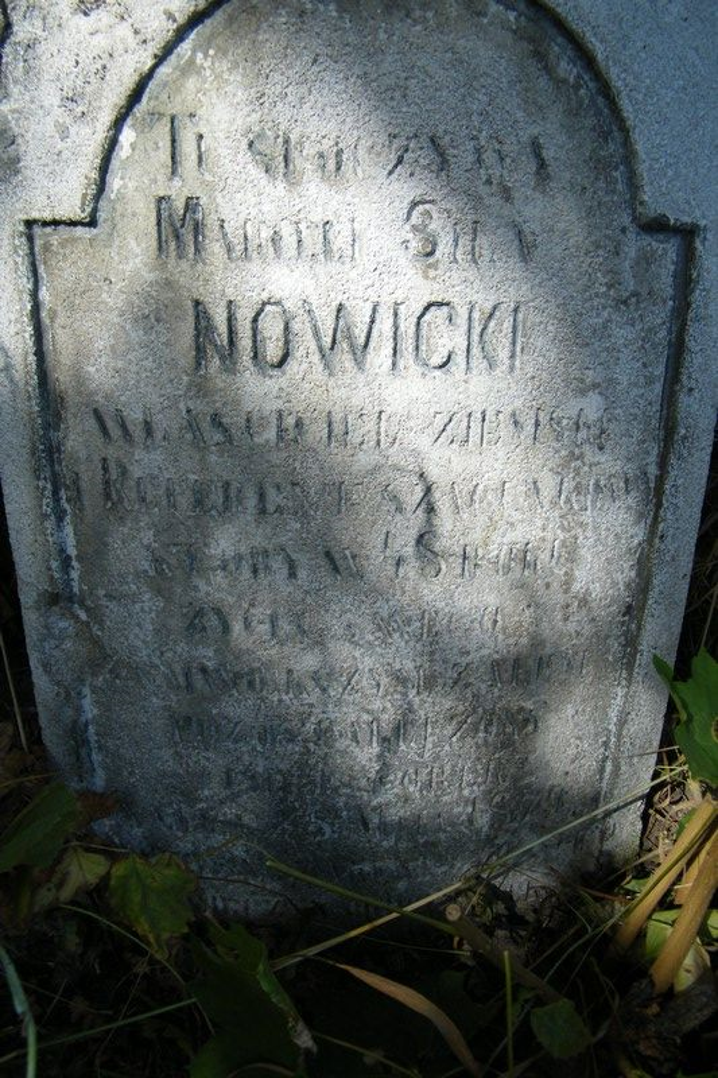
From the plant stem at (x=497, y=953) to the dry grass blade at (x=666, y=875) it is 147 mm.
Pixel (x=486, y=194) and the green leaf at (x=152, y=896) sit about 534 mm from each other.
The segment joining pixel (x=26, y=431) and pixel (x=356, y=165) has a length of 296 mm.
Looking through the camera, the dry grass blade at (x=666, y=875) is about 895 mm away.
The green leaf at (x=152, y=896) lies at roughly 838 mm from the camera.
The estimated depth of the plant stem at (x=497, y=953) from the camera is 846 mm.
